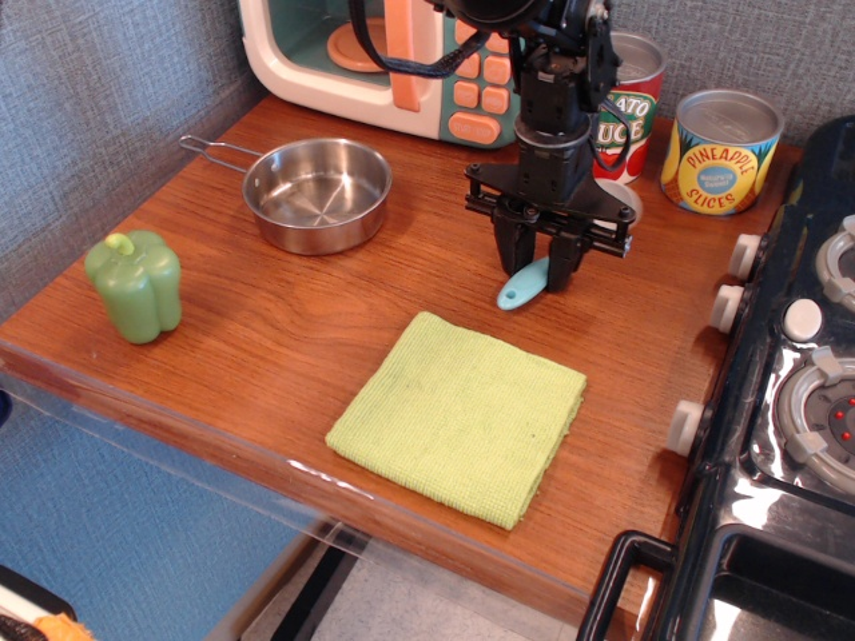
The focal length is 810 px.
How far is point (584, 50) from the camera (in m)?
0.376
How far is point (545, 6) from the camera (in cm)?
31.7
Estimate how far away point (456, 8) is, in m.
0.331
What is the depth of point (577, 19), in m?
0.358
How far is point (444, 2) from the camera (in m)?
0.337
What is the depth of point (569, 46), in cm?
36.0
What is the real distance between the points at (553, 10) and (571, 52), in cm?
5.3
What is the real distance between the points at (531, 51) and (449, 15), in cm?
4.3
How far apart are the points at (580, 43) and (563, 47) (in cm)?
1.7
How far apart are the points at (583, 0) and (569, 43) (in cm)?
1.9
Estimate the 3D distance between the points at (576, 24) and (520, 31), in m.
0.053
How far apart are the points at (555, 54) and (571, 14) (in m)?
0.019
